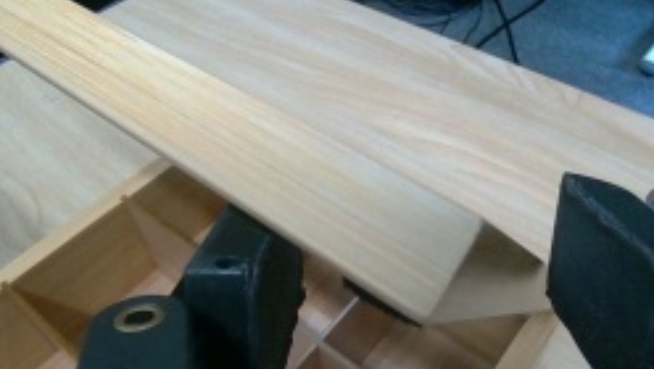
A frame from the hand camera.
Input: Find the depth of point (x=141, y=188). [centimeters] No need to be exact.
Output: 32 cm
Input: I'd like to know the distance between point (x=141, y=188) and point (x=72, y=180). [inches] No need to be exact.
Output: 6 in
